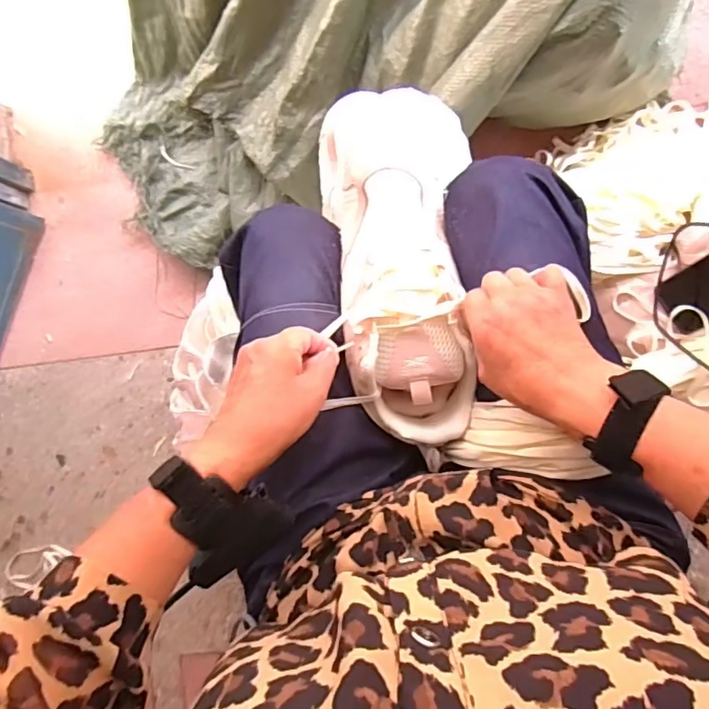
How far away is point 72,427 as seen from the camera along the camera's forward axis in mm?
1012

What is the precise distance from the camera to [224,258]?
0.49 m

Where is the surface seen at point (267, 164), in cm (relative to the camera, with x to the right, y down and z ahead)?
(-13.2, -29.5, 82.7)

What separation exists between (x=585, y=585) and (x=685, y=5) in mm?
737

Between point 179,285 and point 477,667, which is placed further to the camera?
point 179,285

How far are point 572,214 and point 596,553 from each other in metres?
0.29

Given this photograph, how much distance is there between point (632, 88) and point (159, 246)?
0.79 metres

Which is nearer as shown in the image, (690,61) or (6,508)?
(690,61)

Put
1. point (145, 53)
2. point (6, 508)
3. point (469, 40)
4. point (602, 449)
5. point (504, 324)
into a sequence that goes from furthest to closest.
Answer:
1. point (6, 508)
2. point (145, 53)
3. point (469, 40)
4. point (504, 324)
5. point (602, 449)

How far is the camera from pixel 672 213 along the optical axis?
677 mm

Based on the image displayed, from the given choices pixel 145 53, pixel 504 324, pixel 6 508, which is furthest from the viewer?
pixel 6 508

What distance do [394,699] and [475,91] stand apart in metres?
0.65

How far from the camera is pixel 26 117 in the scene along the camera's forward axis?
1.09 metres

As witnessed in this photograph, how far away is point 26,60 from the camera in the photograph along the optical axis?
1.07 m

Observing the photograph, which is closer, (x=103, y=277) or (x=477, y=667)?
(x=477, y=667)

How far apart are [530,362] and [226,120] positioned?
759 mm

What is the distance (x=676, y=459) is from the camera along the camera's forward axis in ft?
0.89

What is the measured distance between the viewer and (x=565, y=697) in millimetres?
170

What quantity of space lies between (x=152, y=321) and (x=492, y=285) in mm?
763

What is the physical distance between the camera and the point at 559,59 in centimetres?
60.9

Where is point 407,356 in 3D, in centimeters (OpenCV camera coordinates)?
(4.3, 0.2, 41.0)

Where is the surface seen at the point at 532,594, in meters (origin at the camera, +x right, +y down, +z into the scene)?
(0.083, 0.111, 0.238)

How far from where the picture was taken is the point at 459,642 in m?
0.21
